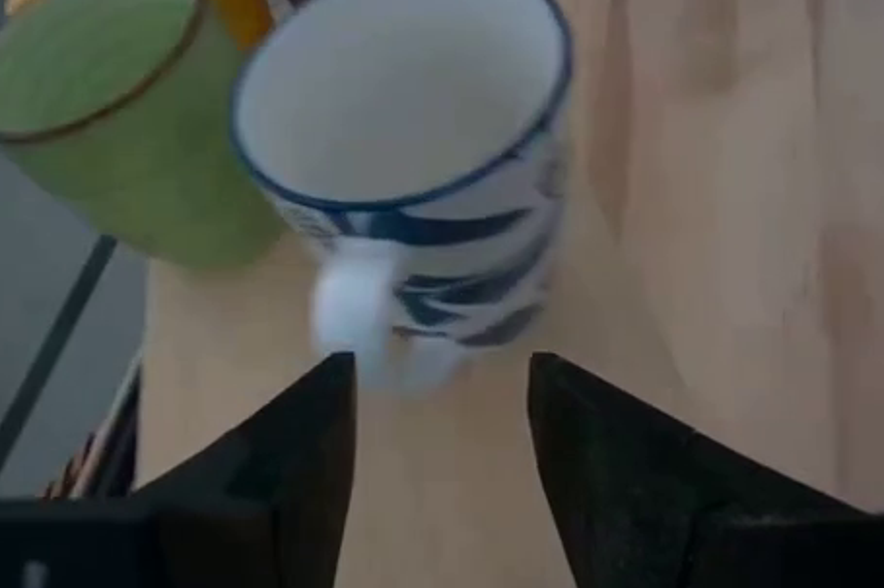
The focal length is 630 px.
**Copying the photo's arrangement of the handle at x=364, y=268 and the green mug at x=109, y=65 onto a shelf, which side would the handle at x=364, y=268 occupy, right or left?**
Right

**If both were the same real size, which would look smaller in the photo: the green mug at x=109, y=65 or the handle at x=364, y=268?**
The green mug

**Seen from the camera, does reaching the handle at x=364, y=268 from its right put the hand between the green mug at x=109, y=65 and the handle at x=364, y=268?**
No

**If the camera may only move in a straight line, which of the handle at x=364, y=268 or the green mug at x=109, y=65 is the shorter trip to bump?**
The handle

